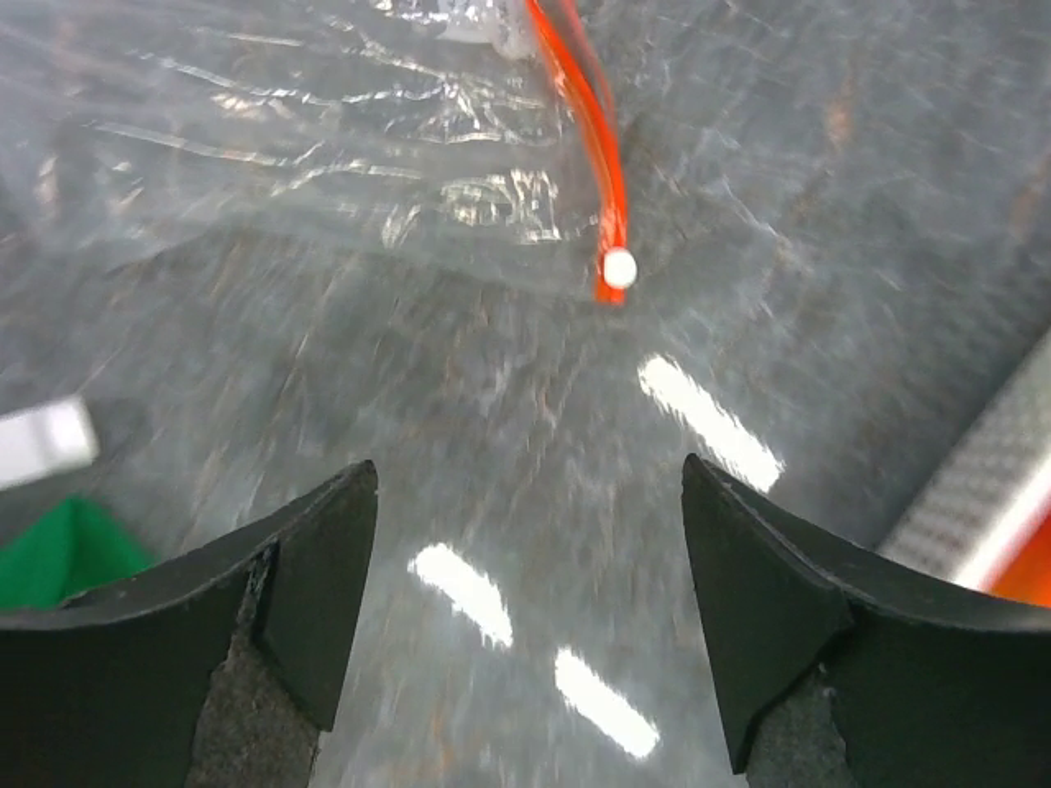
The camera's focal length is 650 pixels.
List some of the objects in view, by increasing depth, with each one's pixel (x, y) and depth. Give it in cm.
white plastic object: [56, 437], 27.5 cm
white plastic object: [619, 268], 28.8 cm
green object: [78, 547], 29.0 cm
clear plastic bag: [429, 132], 30.0 cm

